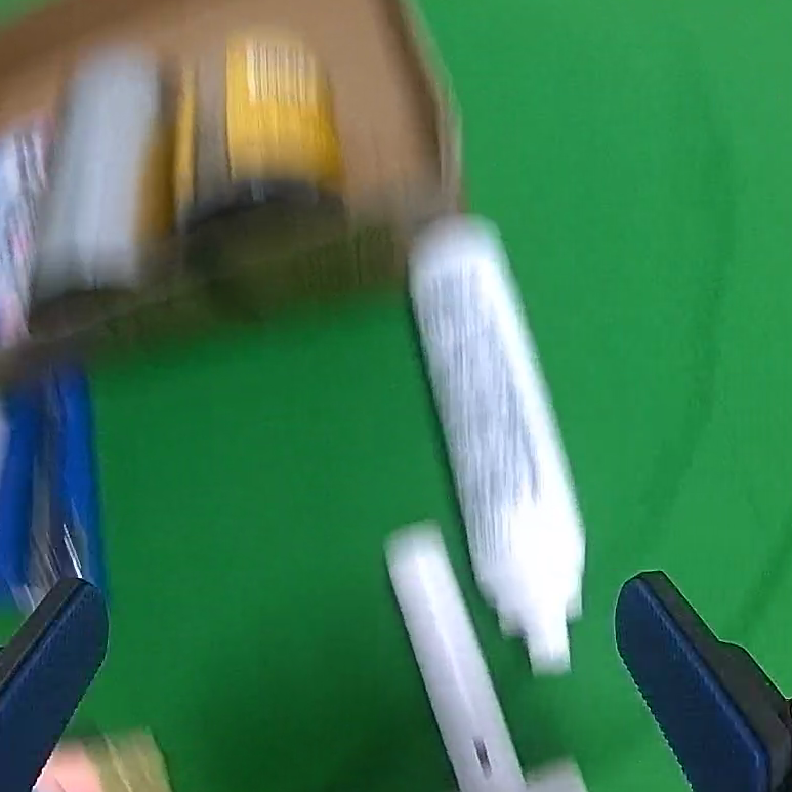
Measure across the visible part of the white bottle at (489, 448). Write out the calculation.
True size ≈ 5.0 cm
Endpoints: (447, 459), (559, 432)
Size in the image = √((559 - 447)² + (459 - 432)²) = 115 px
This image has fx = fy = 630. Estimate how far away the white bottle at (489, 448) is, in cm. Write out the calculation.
Depth = focal length × true size / size in the image = 630 × 5.0 / 115 = 27.4 cm
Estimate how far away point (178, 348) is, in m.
0.35
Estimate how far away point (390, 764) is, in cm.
24.0
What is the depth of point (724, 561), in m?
0.23
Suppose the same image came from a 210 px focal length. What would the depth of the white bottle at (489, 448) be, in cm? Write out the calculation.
Depth = focal length × true size / size in the image = 210 × 5.0 / 115 = 9.1 cm
